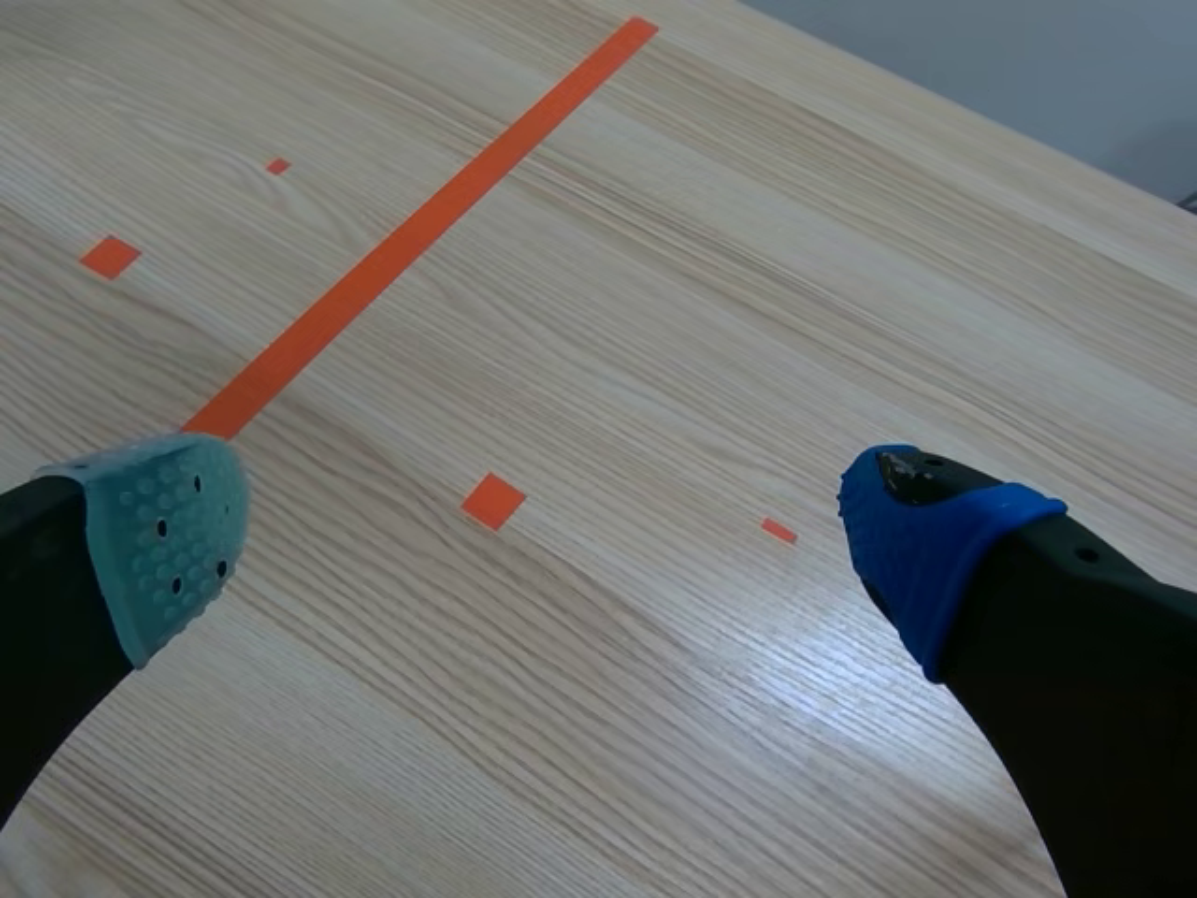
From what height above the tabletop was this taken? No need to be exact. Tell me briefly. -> It's 28 cm up.
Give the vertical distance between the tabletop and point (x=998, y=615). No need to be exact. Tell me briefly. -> Its height is 21 cm.
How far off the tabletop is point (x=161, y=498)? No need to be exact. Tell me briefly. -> It's 19 cm up.
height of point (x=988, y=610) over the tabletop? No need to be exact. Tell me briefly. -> Its height is 20 cm.
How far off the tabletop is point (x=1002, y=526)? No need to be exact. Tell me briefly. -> Its height is 21 cm.
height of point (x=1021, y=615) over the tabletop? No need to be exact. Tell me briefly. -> It's 21 cm up.
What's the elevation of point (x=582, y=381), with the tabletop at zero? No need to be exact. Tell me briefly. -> Its height is 0 cm.
